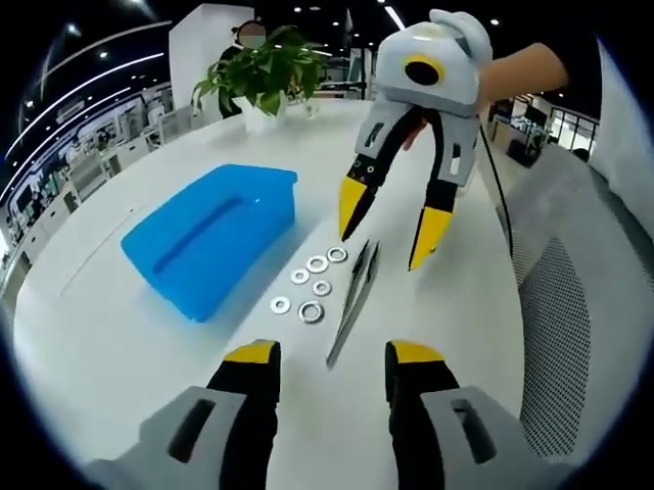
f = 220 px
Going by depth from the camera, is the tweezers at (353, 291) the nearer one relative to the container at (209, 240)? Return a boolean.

true

